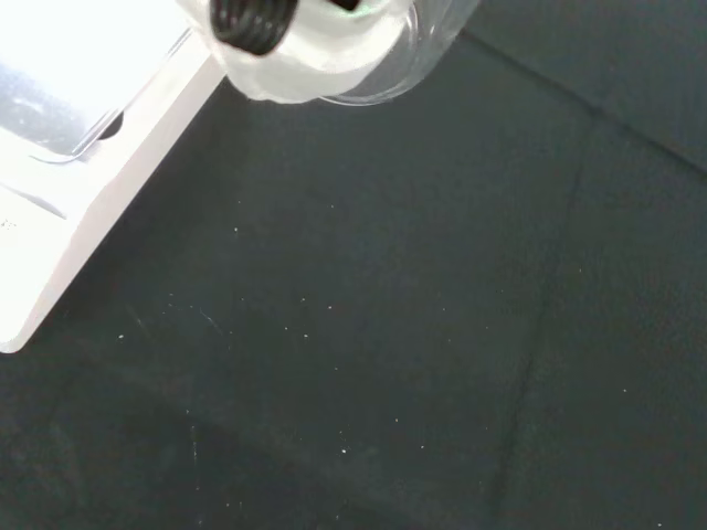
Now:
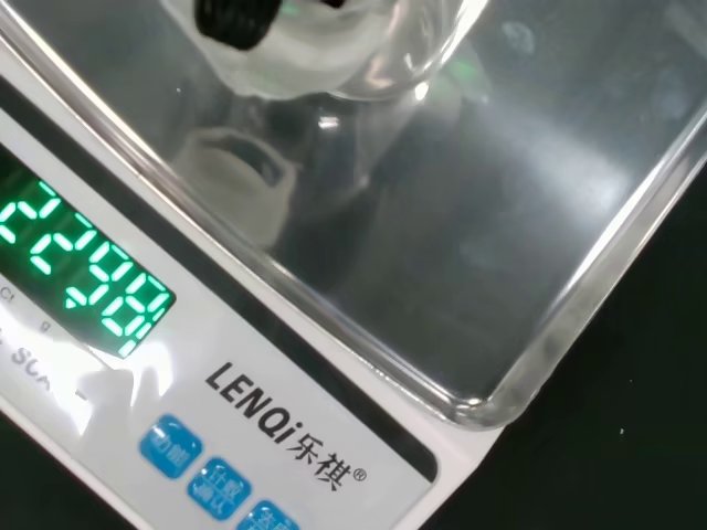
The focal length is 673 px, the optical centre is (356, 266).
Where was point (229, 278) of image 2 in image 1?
out of view
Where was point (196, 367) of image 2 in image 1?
out of view
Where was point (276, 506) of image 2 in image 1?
out of view
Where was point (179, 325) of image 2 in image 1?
out of view
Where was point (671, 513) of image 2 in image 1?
[271, 268]
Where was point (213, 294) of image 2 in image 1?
out of view
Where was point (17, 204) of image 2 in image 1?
out of view
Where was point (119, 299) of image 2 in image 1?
out of view
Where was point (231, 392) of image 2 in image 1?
out of view
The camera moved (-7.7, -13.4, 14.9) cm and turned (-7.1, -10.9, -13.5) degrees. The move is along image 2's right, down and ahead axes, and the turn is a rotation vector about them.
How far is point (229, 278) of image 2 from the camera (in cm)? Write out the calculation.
Same point in image 1: out of view, so can't triangulate
Depth by eye ≈ 16.3 cm
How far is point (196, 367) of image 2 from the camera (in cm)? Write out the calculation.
Same point in image 1: out of view, so can't triangulate
Depth by eye ≈ 16.7 cm
